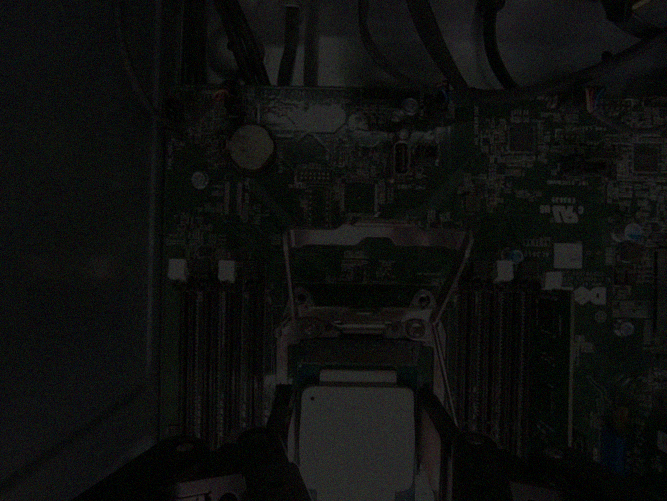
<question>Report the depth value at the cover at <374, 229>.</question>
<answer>Approximately 129 millimetres.</answer>
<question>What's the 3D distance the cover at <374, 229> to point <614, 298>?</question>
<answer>roughly 134 millimetres</answer>
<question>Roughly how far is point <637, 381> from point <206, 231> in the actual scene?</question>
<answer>Straight line: 208 millimetres.</answer>
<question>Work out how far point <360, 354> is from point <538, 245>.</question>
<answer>About 96 millimetres apart.</answer>
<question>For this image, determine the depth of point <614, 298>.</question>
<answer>I'd estimate 188 millimetres.</answer>
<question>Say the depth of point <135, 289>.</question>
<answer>The depth is 166 millimetres.</answer>
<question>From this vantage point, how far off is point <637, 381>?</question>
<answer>Roughly 188 millimetres.</answer>
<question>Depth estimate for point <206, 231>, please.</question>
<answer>Somewhere near 186 millimetres.</answer>
